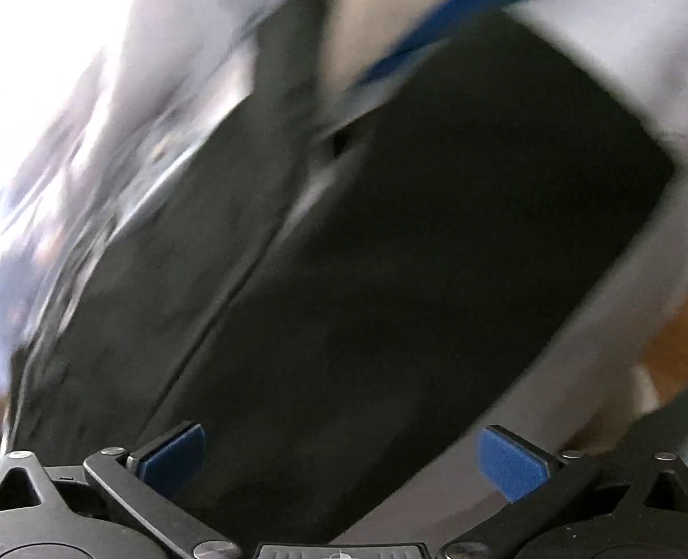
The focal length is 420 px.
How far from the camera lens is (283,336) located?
0.241 m

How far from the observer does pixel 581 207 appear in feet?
0.613

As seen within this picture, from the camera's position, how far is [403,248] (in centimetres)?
22.0

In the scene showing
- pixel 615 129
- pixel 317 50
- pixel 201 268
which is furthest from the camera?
pixel 201 268

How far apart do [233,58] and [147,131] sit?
9.94 inches

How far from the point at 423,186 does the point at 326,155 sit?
0.391 feet

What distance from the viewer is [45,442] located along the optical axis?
1.409 feet

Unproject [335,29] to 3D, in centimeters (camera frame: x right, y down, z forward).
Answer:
(-0.6, -19.4, 29.1)

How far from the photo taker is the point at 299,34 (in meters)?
0.308

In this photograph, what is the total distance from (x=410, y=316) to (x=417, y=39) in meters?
0.233

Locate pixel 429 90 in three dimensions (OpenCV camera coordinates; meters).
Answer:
(0.045, -0.102, 0.212)

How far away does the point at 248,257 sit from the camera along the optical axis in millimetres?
323

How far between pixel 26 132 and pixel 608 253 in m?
1.635

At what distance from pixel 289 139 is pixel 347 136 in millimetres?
48

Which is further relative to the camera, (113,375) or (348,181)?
(113,375)

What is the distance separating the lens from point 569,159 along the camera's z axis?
182 mm

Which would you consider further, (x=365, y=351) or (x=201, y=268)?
(x=201, y=268)

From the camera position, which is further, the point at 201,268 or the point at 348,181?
the point at 201,268

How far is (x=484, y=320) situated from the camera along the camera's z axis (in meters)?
0.206

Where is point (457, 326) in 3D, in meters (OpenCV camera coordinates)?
(0.057, 0.023, 0.210)

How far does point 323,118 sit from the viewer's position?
319 mm

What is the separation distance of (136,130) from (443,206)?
78.2 centimetres

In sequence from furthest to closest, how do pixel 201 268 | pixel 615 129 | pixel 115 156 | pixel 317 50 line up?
1. pixel 115 156
2. pixel 201 268
3. pixel 317 50
4. pixel 615 129
